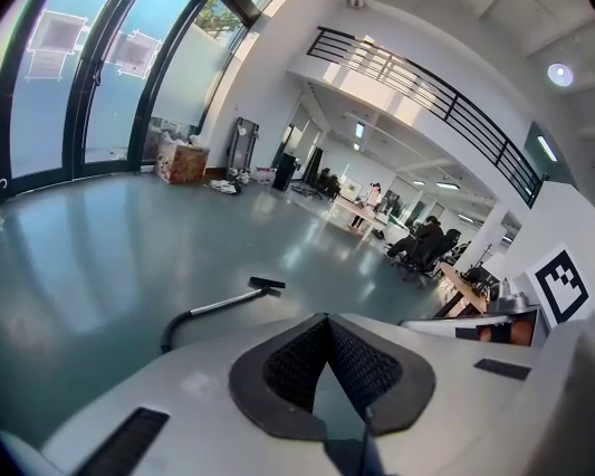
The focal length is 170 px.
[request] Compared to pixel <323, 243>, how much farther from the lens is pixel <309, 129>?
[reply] The range offset of pixel <309, 129> beyond pixel <323, 243> is 3.08 metres.
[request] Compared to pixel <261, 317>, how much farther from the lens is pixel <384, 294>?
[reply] The range offset of pixel <384, 294> beyond pixel <261, 317> is 0.78 metres.
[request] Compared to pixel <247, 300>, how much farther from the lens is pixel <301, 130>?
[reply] The range offset of pixel <301, 130> beyond pixel <247, 300> is 4.29 metres.
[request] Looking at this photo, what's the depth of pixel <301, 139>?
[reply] The depth of pixel <301, 139> is 5.64 metres.
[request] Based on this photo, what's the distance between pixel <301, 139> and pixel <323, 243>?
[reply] Measured point to point, pixel <301, 139> and pixel <323, 243> are 4.92 metres apart.
